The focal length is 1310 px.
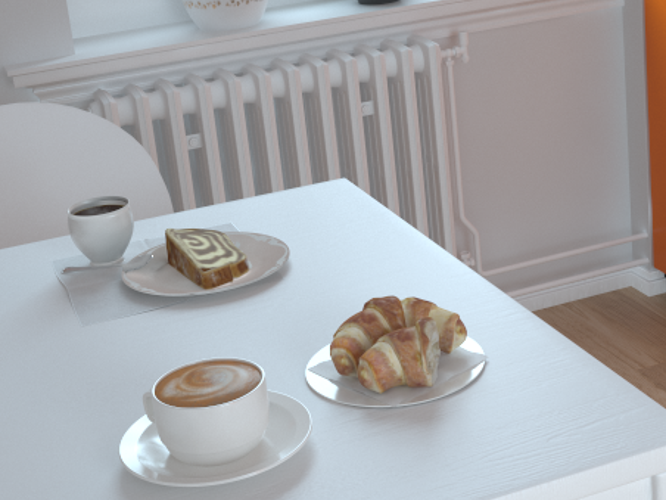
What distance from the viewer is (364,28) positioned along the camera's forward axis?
110 inches

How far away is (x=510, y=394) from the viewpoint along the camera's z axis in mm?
1141

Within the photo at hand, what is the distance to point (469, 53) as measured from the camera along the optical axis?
2952 millimetres

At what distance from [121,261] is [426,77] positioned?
140 cm

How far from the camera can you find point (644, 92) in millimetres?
3042

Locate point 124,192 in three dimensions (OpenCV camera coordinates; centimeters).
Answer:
(-32, -9, 204)

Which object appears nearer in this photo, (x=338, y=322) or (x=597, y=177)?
(x=338, y=322)

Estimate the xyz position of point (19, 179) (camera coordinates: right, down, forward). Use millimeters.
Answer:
(-471, -108, 1985)

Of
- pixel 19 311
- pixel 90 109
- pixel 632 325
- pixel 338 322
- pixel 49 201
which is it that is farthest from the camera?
pixel 632 325

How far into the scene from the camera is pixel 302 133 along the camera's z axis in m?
2.73

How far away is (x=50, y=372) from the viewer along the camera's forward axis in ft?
4.24

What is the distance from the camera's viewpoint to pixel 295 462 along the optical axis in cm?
107

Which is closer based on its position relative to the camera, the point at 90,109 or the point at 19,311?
the point at 19,311

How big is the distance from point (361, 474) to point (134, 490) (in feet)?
0.60

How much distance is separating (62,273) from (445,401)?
589mm

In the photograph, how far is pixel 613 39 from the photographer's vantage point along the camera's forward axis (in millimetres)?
3068

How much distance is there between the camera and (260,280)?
146 cm

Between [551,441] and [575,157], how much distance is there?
2143 millimetres

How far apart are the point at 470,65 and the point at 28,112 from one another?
4.13ft

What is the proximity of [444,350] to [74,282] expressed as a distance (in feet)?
1.63

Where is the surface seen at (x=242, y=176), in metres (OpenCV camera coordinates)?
(-0.19, -0.15, 2.71)

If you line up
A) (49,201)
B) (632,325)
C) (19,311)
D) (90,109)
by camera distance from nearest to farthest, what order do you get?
1. (19,311)
2. (49,201)
3. (90,109)
4. (632,325)

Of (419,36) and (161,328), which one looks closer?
(161,328)
